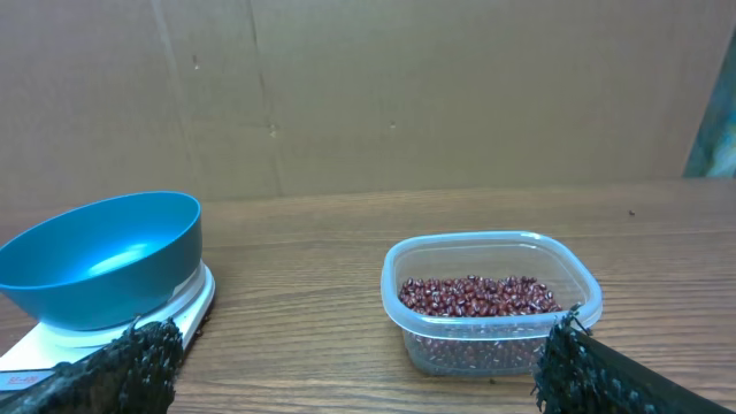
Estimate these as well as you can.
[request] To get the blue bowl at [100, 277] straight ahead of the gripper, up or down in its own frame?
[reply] down
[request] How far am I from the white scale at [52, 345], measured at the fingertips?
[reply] 14.4in
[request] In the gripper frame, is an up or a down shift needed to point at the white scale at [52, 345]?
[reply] down
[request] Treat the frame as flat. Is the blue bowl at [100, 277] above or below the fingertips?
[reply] above
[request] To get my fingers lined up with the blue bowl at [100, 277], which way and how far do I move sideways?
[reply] 7.8in to the left
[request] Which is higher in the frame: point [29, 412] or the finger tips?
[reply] the finger tips
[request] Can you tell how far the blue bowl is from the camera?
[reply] 10.9in
